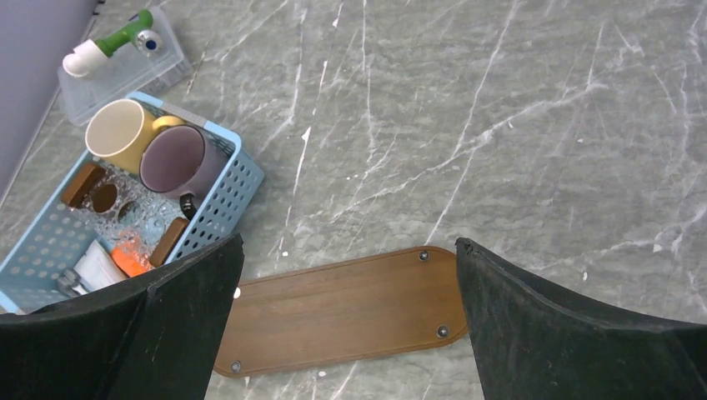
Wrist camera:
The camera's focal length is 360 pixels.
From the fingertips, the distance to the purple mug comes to 33.7 cm.
